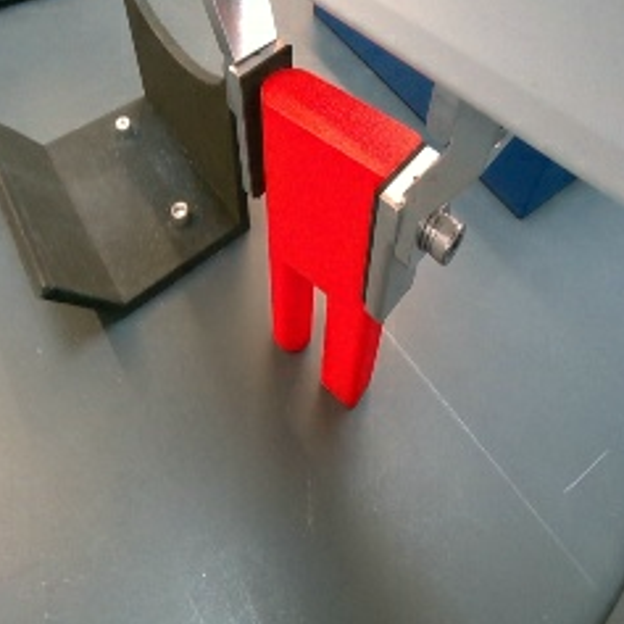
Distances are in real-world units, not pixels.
The vector from pixel <356, 614> to pixel <454, 340> has a length of 4.3 inches.
In this photo, of pixel <209, 504> and pixel <259, 35>, the one closer to the camera is pixel <259, 35>.
Relative to the camera, pixel <356, 614> sits at a depth of 6.1 inches.
Pixel <259, 35> and pixel <209, 504> are 5.3 inches apart.
